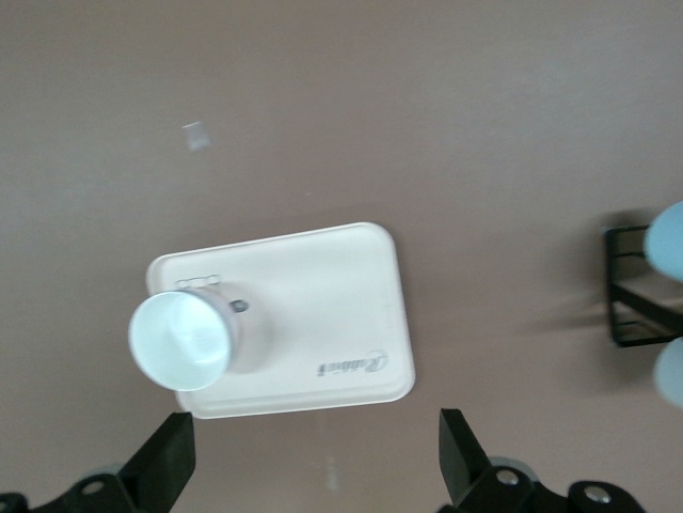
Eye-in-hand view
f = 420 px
Please give distance of the spot at (577, 191) from the spot at (15, 329). In millimeters, please.
Answer:
Estimated: 730 mm.
Please give distance of the spot at (550, 90) from the spot at (288, 105). In millimeters, please.
Answer:
Estimated: 276 mm.
Please give distance of the spot at (165, 174) from the spot at (591, 227). In millimeters, please.
Answer:
Estimated: 487 mm.
As seen in the photo, which lies farther from the camera: the spot at (381, 421) or the spot at (591, 227)?
Answer:
The spot at (381, 421) is farther.
How far does the camera sit from the spot at (577, 191)? In millimeters, please.
Answer:
Roughly 438 mm from the viewpoint.
